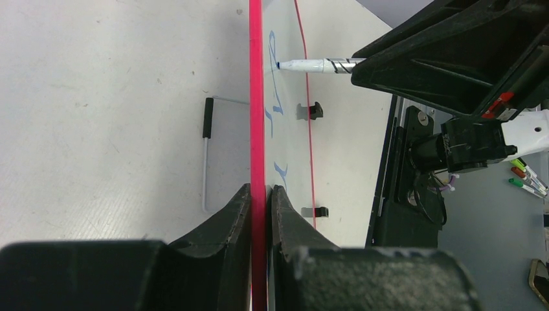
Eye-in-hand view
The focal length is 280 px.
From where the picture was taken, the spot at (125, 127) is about 32.3 centimeters away.
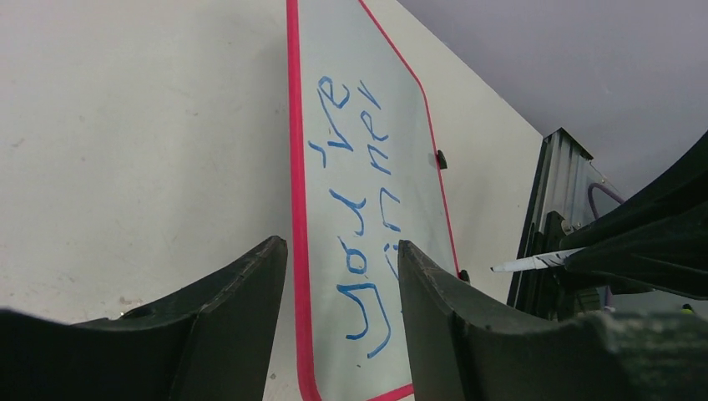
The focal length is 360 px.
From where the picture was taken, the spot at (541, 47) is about 60.8 centimeters away.
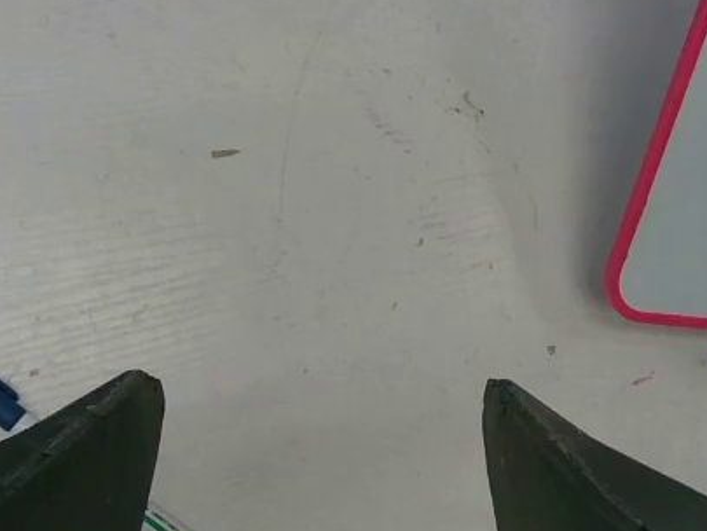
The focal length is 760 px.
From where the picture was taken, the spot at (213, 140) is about 34.0 centimeters away.
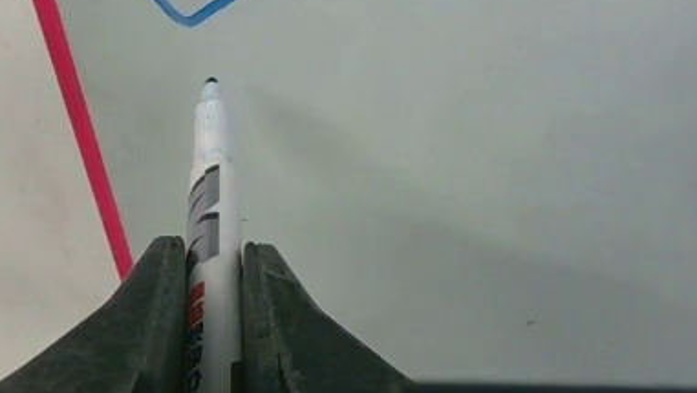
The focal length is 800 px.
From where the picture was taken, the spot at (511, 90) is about 22.7 centimeters away.
